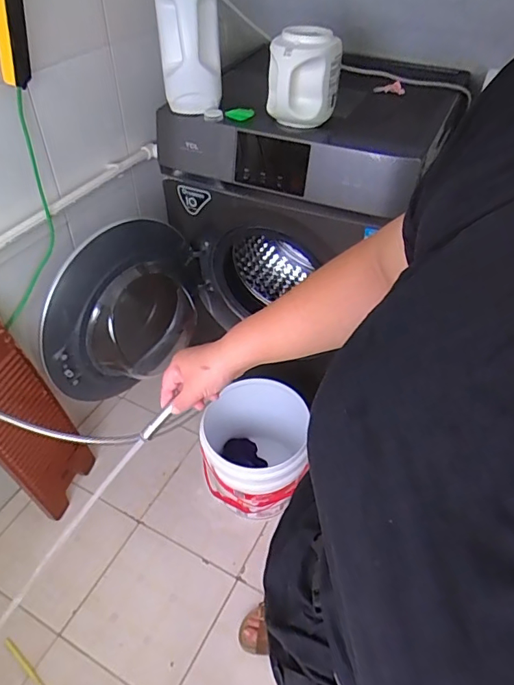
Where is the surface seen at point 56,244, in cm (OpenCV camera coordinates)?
(-48.6, -23.9, 119.6)

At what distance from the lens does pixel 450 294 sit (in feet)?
0.787

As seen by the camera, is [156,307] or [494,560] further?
[156,307]

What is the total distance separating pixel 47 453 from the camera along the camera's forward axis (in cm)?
122.4

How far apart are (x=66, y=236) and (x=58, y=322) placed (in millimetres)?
323

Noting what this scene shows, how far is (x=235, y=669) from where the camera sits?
3.620 feet

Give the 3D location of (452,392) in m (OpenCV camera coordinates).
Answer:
(0.086, 0.022, 0.218)

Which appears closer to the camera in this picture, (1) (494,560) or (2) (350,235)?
(1) (494,560)

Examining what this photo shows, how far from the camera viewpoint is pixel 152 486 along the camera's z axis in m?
1.368

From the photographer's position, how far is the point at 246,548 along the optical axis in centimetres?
126.5

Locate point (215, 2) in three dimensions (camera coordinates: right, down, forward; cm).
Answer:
(-8.3, -67.4, 97.8)

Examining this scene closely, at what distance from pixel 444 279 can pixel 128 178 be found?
1194mm

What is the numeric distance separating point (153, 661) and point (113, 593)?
184 millimetres

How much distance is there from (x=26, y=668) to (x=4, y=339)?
72.4 centimetres

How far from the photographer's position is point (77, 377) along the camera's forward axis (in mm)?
1106

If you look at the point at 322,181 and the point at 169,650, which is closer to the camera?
the point at 322,181

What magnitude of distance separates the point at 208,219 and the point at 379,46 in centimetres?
62.9

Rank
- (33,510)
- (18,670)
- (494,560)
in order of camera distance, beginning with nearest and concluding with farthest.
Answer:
(494,560) → (18,670) → (33,510)

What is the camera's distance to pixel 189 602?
1.195 meters

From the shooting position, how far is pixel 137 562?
1253 millimetres

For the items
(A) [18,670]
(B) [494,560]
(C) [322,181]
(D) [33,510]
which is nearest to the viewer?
(B) [494,560]

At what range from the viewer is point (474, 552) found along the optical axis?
7.57 inches

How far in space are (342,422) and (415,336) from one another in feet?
0.188
